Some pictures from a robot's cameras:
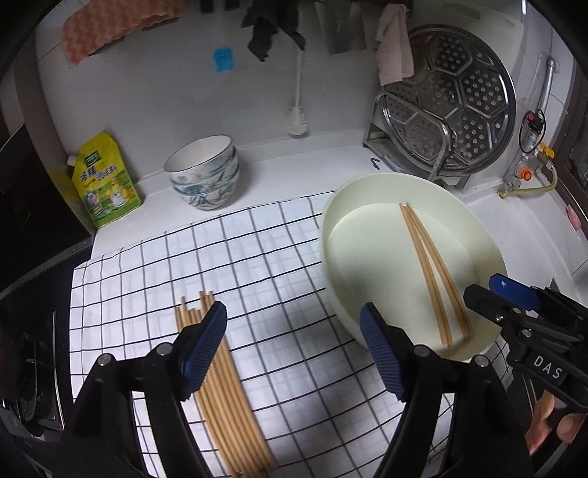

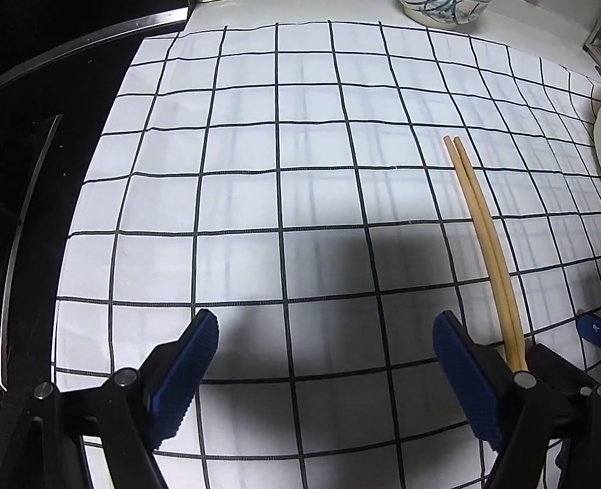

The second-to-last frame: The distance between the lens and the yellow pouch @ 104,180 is 31.1 centimeters.
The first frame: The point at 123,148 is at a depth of 30.8 centimeters.
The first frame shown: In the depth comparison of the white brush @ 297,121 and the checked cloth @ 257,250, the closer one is the checked cloth.
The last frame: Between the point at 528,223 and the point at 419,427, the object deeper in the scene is the point at 528,223.
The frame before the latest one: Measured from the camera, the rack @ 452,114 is 27.5 centimeters away.
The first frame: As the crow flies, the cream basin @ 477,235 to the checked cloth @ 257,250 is 36.1 centimeters.
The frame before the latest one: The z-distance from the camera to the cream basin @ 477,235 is 28.0 centimeters.
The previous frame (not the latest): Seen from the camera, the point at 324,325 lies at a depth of 26.5 centimeters.
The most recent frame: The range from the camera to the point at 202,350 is 10.2 centimeters.
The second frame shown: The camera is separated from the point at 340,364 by 14.7 centimeters.
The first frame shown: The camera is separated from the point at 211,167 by 29.1 centimeters.
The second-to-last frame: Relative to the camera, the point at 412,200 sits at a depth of 34.8 centimeters.
